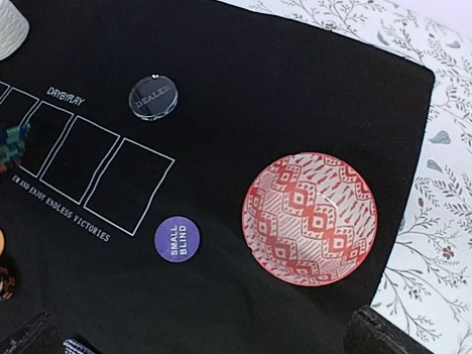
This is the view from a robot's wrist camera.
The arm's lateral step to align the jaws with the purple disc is 2.1 centimeters left.
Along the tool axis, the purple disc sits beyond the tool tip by 21.4 centimeters.
